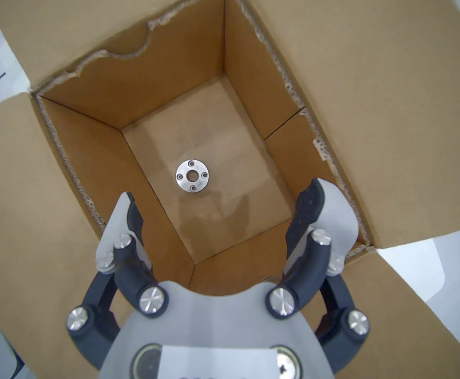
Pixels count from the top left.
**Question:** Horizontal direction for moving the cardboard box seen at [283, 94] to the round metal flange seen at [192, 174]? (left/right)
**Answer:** Left.

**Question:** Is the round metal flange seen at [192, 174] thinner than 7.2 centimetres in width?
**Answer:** Yes.

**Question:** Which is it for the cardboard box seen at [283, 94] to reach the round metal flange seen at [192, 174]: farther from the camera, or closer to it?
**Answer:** Farther.

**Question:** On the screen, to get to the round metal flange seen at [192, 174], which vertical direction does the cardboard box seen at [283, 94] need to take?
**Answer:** Down.

